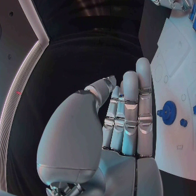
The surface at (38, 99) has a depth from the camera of 75.1 centimetres.
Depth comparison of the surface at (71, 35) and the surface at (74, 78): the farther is the surface at (71, 35).
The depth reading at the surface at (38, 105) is 71.8 centimetres.
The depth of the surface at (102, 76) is 67.2 centimetres.
